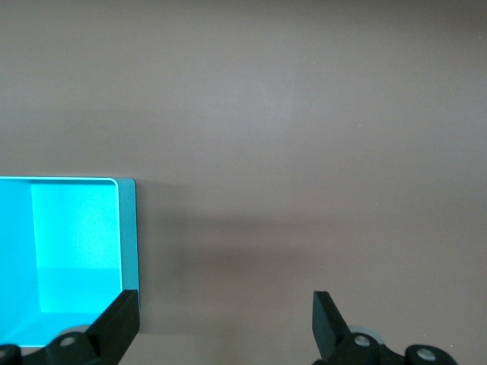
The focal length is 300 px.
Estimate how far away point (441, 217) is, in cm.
61.3
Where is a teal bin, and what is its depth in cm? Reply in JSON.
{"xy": [68, 228], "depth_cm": 63.0}
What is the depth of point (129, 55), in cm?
58.6
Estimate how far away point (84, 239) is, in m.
0.633
